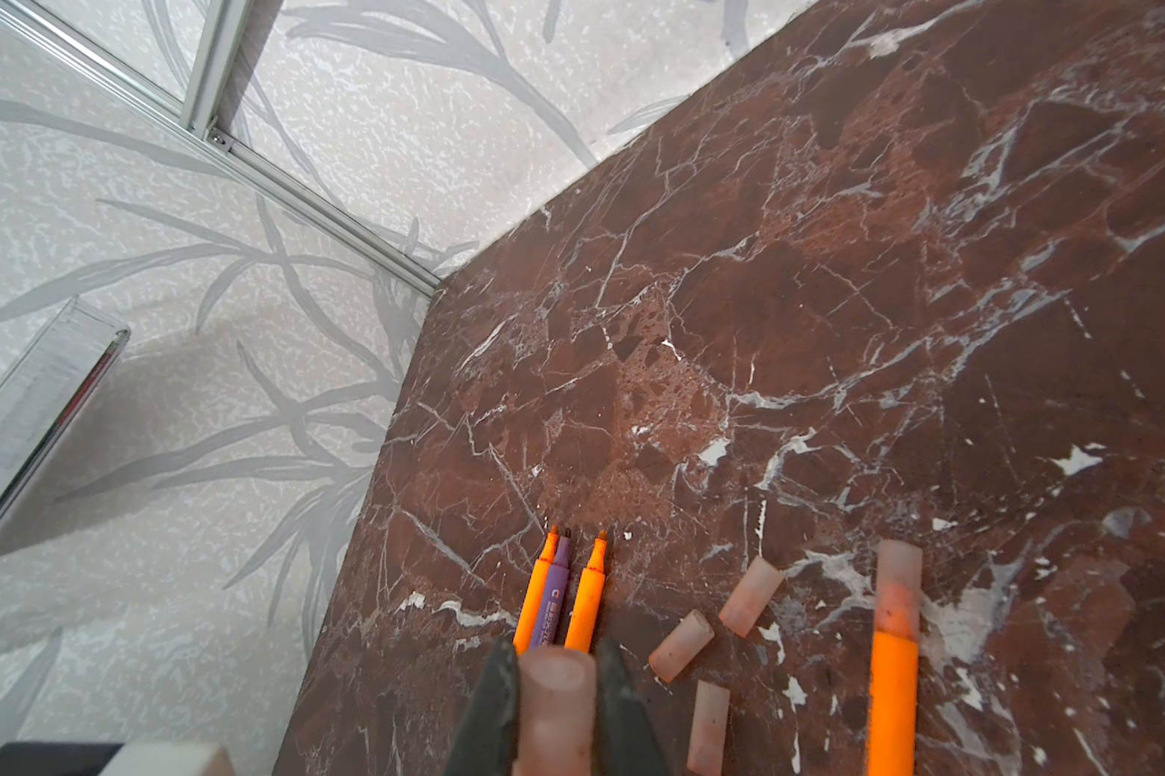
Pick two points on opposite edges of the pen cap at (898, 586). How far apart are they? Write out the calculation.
Physical size: about 3.7 cm
Endpoints: (897, 636), (900, 542)
Apparent size = sqrt((900 - 897)^2 + (636 - 542)^2) = 94 px
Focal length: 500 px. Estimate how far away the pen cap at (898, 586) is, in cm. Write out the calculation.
Depth = focal length * physical size / apparent size = 500 * 3.7 / 94 = 19.7 cm
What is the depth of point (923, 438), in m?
0.232
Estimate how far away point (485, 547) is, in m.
0.445
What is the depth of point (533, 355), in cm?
52.5
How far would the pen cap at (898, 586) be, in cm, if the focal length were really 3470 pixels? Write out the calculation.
Depth = focal length * physical size / apparent size = 3470 * 3.7 / 94 = 136.6 cm
